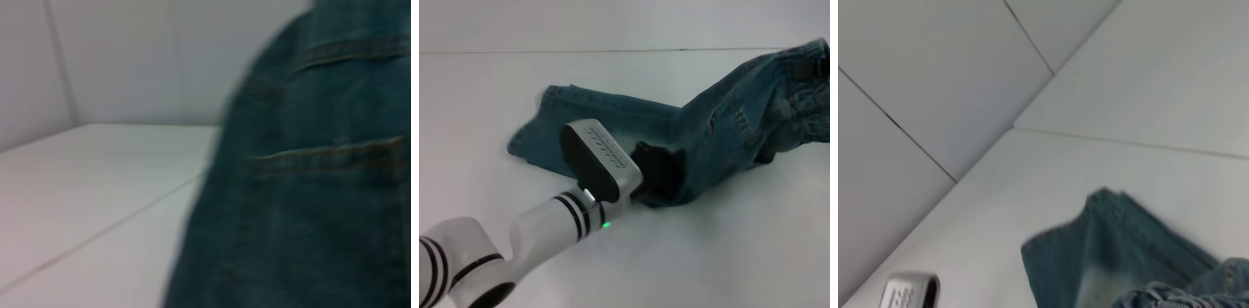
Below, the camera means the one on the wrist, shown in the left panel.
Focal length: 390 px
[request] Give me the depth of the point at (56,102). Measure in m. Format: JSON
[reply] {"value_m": 1.010}
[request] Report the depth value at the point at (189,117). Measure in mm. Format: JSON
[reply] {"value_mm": 850}
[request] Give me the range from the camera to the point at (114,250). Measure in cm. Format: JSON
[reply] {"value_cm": 38.9}
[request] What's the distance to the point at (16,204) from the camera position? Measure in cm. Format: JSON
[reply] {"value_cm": 57.2}
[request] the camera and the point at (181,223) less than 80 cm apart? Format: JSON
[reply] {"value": true}
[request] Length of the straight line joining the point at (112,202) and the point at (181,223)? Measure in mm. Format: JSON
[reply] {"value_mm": 132}
